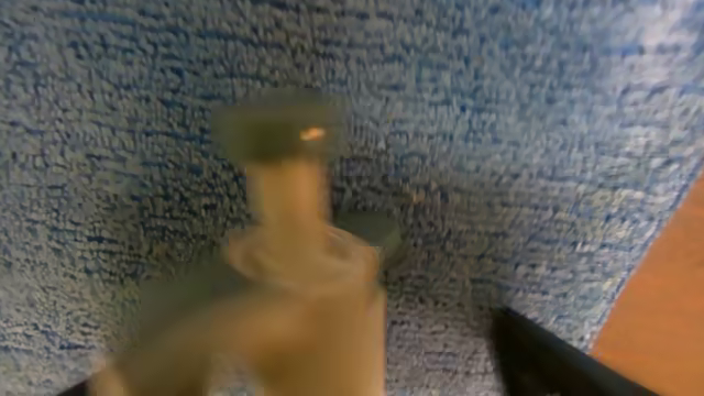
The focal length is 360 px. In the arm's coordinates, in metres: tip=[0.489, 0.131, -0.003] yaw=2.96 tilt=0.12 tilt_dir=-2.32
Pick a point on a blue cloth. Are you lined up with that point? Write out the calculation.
Blue cloth: pixel (526, 135)
Going straight down, the gripper lands at: (345, 331)
Error right in the picture ≈ 0.039 m
Error up in the picture ≈ 0.053 m
Picture right, in the arm's axes = (cos(yaw), sin(yaw)) = (cos(2.96), sin(2.96)) = (-0.984, 0.181)
Picture up, in the arm's axes = (-sin(yaw), cos(yaw)) = (-0.181, -0.984)
Move = error right × picture right + error up × picture up = 0.039 × (-0.984, 0.181) + 0.053 × (-0.181, -0.984) = (-0.048, -0.045) m
Goal = tip + move = (0.489, 0.131) + (-0.048, -0.045) = (0.441, 0.086) m
Distance to move = √((-0.048)² + (-0.045)²) = 0.066 m
Lined up (within 0.02 m)? 0.066 ≥ 0.02, so no
